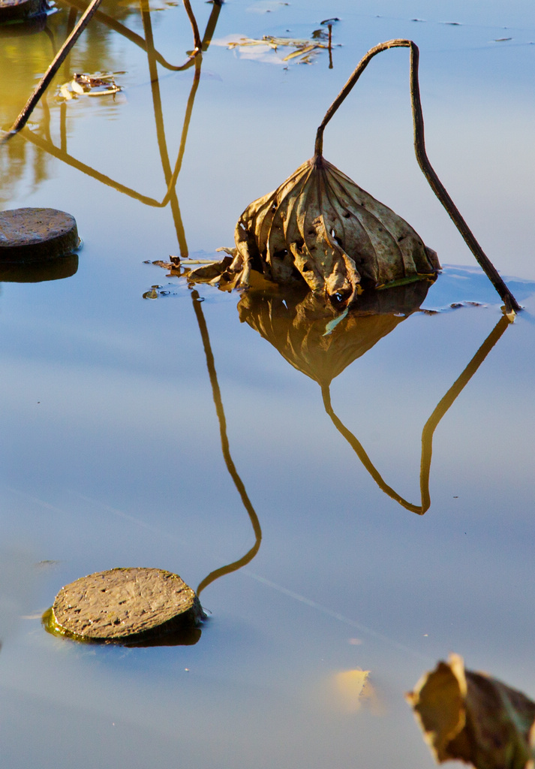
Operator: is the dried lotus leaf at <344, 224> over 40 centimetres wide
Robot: Nope
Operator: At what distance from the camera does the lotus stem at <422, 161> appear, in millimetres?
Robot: 1137 millimetres
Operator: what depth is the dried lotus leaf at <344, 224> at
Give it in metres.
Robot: 1.243 metres
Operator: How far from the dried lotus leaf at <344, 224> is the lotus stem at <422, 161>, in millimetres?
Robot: 135 millimetres
